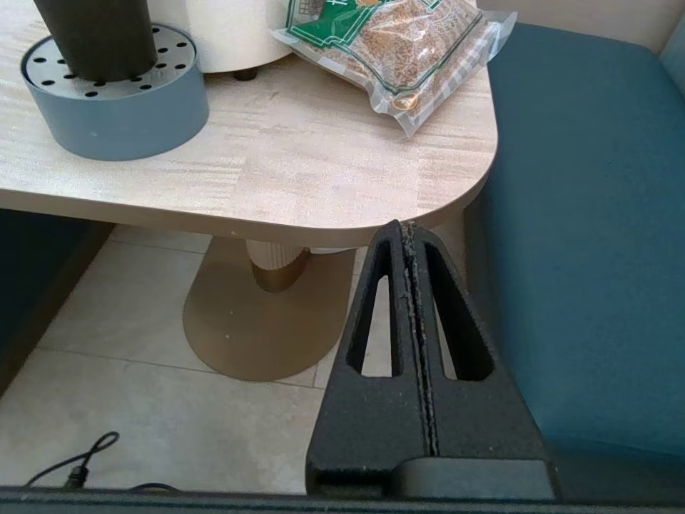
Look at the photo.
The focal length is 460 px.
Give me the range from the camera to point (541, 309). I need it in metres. ~0.602 metres
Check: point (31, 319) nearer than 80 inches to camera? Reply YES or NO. YES
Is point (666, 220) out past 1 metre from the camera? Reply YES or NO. NO
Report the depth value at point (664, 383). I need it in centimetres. ~53.9 centimetres
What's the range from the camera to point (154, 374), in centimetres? ~96.8 centimetres
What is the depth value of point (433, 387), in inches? ~3.0 inches
